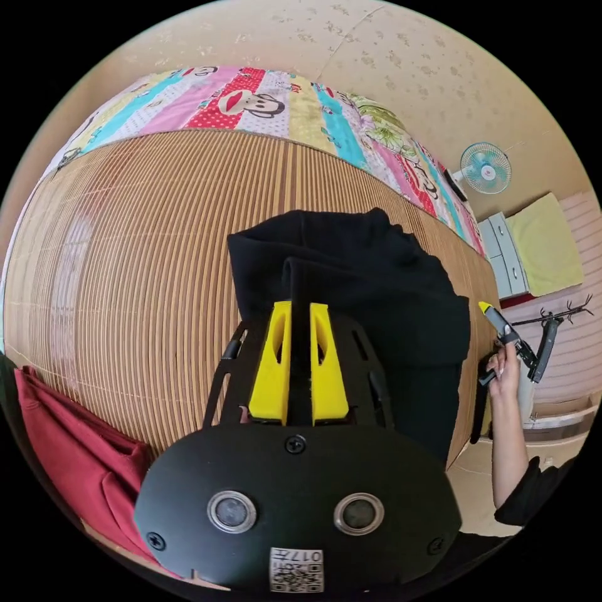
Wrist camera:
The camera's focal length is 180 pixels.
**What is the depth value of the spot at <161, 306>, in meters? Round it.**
Looks like 0.15 meters.

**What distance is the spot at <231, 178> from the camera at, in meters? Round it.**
I'd say 0.20 meters.

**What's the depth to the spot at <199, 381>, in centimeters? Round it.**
The camera is 16 centimeters from the spot at <199, 381>.

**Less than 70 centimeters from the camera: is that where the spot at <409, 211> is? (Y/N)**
Y

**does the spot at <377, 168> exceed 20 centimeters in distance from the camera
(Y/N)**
Y

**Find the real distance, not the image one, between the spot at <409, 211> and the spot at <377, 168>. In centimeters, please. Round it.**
Roughly 15 centimeters in a straight line.

